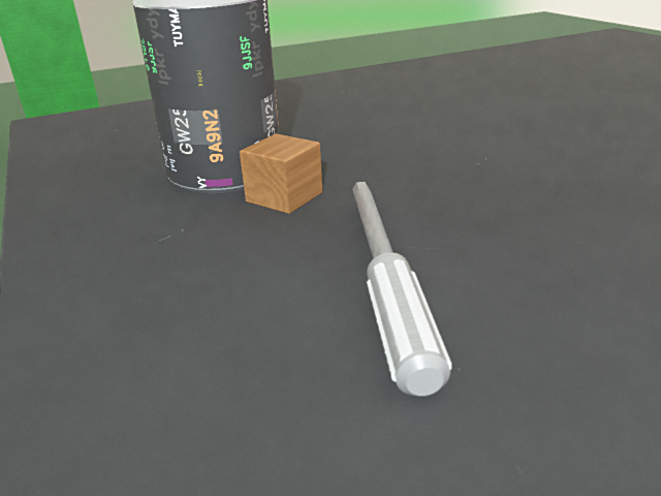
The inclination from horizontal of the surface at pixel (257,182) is 90 deg.
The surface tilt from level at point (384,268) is 9 deg.
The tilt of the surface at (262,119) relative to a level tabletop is 90 deg.
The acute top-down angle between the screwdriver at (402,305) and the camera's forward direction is 4 deg.
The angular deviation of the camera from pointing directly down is 60 deg.
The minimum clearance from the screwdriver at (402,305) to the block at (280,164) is 0.024 meters.
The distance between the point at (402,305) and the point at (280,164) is 0.127 meters.
